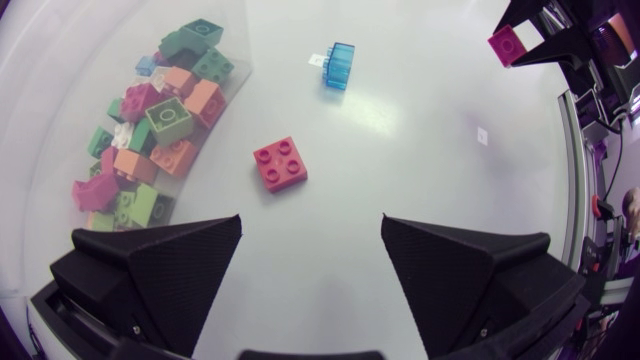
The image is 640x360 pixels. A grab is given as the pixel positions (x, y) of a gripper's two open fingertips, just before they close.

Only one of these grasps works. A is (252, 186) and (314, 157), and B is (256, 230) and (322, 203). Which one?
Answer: A

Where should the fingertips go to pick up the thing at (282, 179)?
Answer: [[277, 208], [291, 131]]

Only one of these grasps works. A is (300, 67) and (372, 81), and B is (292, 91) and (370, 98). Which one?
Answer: A

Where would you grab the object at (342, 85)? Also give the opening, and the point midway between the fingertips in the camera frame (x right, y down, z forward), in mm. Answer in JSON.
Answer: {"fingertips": [[313, 66], [360, 76]], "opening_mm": 47, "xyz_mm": [25, -88, 203]}

